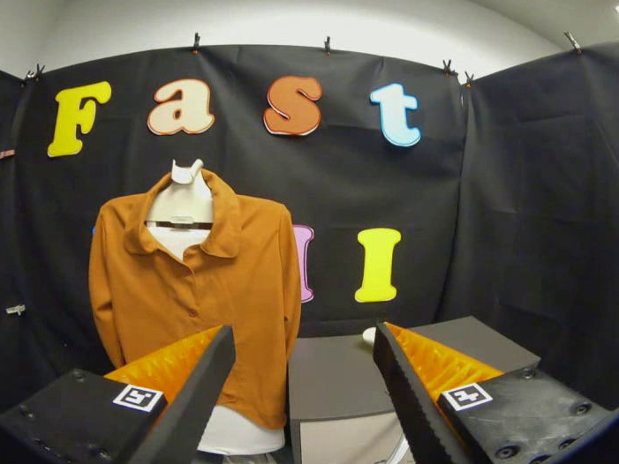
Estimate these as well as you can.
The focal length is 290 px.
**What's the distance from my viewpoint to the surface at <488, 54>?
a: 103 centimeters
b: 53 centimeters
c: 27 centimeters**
a

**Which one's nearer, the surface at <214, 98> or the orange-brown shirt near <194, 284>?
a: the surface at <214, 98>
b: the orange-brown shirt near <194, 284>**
b

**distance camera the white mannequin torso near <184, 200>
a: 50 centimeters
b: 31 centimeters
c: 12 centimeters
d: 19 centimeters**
a

